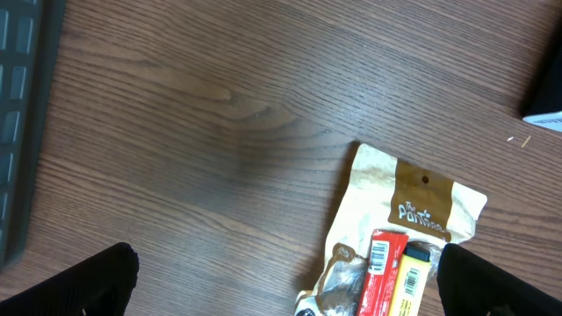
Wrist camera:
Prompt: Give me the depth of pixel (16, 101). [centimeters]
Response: 22.4 cm

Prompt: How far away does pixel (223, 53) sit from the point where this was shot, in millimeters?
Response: 264 mm

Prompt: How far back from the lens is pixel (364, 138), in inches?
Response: 11.0 in

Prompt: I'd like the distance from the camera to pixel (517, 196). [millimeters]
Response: 293 mm

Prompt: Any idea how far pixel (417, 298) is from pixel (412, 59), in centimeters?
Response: 22.3 cm

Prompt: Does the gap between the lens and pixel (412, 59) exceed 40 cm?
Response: no

